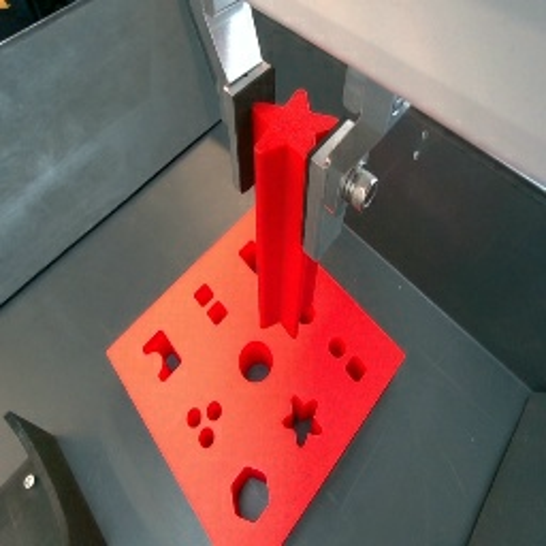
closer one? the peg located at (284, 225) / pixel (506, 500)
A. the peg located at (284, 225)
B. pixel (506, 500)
A
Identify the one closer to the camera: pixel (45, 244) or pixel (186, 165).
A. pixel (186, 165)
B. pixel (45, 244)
B
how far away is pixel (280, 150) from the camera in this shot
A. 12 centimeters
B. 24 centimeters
A
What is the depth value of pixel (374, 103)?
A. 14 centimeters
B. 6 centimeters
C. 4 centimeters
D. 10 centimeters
D
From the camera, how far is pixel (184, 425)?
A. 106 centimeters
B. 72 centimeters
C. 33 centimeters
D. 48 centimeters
C
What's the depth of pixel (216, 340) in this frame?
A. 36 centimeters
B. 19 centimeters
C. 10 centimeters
A
